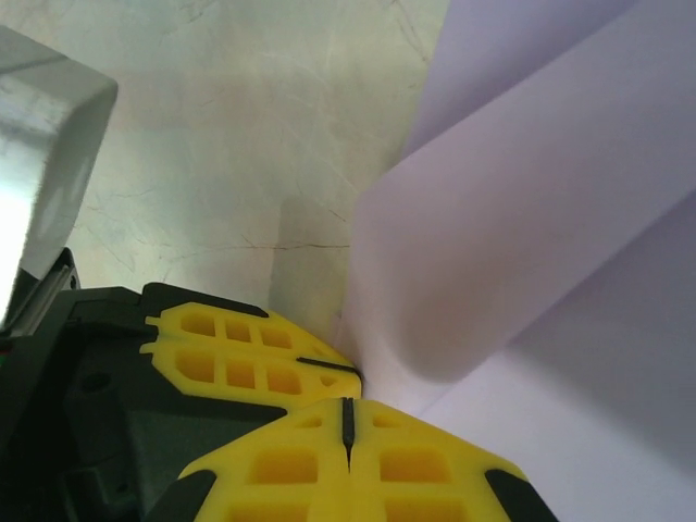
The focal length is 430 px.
Along the camera's viewing axis, the paper seen at (544, 218) is 8.9 cm out.
Measured in 3D, the distance from pixel (375, 486) to the paper seen at (544, 218) is 6.3 cm.
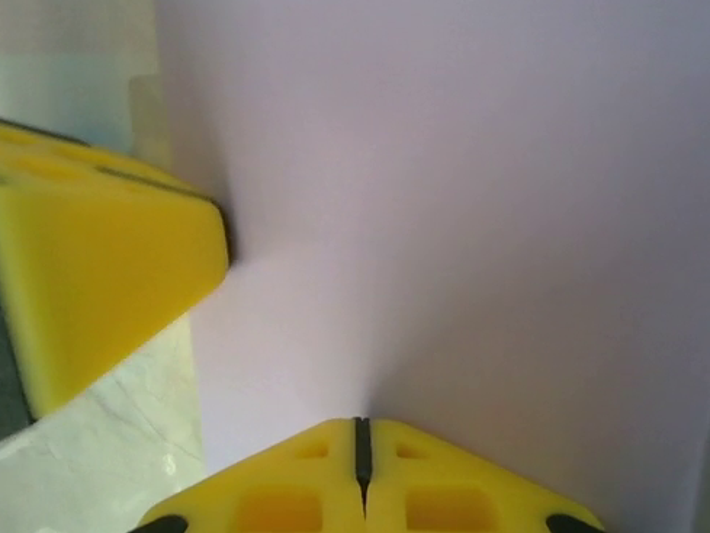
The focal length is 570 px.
Along the camera's viewing axis, the paper seen at (481, 135) is 6.9 cm out.
Measured in 3D, the distance from the paper seen at (481, 135) to pixel (456, 254) is 1.6 cm.
